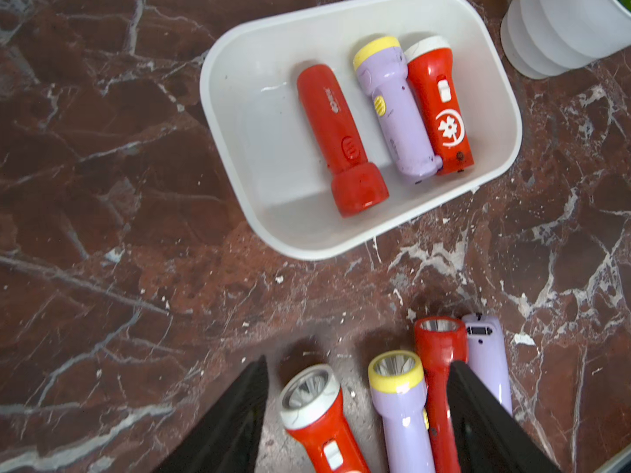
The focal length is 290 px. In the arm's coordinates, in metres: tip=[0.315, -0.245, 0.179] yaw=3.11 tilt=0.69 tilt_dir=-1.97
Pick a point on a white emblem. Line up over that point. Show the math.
White emblem: at (450, 127)
Going straight down, the gripper lands at: (301, 305)
Offset right in the image ≈ 0.130 m
Offset up in the image ≈ 0.151 m
Image right, in the arm's axes = (cos(yaw), sin(yaw)) = (cos(3.11), sin(3.11)) = (-1.000, 0.032)
Image up, in the arm's axes = (-sin(yaw), cos(yaw)) = (-0.032, -1.000)
Move = offset right * image right + offset up * image up = 0.130 * (-1.000, 0.032) + 0.151 * (-0.032, -1.000) = (-0.135, -0.147) m
New position = tip + move = (0.315, -0.245) + (-0.135, -0.147) = (0.180, -0.392) m
Distance to move = sqrt((-0.135)^2 + (-0.147)^2) = 0.200 m
Lined up to begin with (within 0.02 m)? 0.200 >= 0.02, so no
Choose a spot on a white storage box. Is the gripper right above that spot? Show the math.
White storage box: at (255, 61)
Going straight down, the gripper lands at: (301, 305)
Offset right in the image ≈ -0.045 m
Offset up in the image ≈ 0.181 m
Image right, in the arm's axes = (cos(yaw), sin(yaw)) = (cos(3.11), sin(3.11)) = (-1.000, 0.032)
Image up, in the arm's axes = (-sin(yaw), cos(yaw)) = (-0.032, -1.000)
Move = offset right * image right + offset up * image up = -0.045 * (-1.000, 0.032) + 0.181 * (-0.032, -1.000) = (0.039, -0.182) m
New position = tip + move = (0.315, -0.245) + (0.039, -0.182) = (0.354, -0.427) m
Distance to move = sqrt(0.039^2 + (-0.182)^2) = 0.186 m
Lined up (within 0.02 m)? 0.186 >= 0.02, so no
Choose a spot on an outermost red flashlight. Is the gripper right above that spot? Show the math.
Outermost red flashlight: at (360, 190)
Going straight down, the gripper lands at: (301, 305)
Offset right in the image ≈ 0.038 m
Offset up in the image ≈ 0.087 m
Image right, in the arm's axes = (cos(yaw), sin(yaw)) = (cos(3.11), sin(3.11)) = (-1.000, 0.032)
Image up, in the arm's axes = (-sin(yaw), cos(yaw)) = (-0.032, -1.000)
Move = offset right * image right + offset up * image up = 0.038 * (-1.000, 0.032) + 0.087 * (-0.032, -1.000) = (-0.041, -0.086) m
New position = tip + move = (0.315, -0.245) + (-0.041, -0.086) = (0.274, -0.331) m
Distance to move = sqrt((-0.041)^2 + (-0.086)^2) = 0.095 m
Lined up (within 0.02 m)? 0.095 >= 0.02, so no
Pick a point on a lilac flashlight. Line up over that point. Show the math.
Lilac flashlight: at (380, 65)
Going straight down, the gripper lands at: (301, 305)
Offset right in the image ≈ 0.058 m
Offset up in the image ≈ 0.193 m
Image right, in the arm's axes = (cos(yaw), sin(yaw)) = (cos(3.11), sin(3.11)) = (-1.000, 0.032)
Image up, in the arm's axes = (-sin(yaw), cos(yaw)) = (-0.032, -1.000)
Move = offset right * image right + offset up * image up = 0.058 * (-1.000, 0.032) + 0.193 * (-0.032, -1.000) = (-0.064, -0.191) m
New position = tip + move = (0.315, -0.245) + (-0.064, -0.191) = (0.251, -0.436) m
Distance to move = sqrt((-0.064)^2 + (-0.191)^2) = 0.201 m
Lined up to begin with (within 0.02 m)? 0.201 >= 0.02, so no
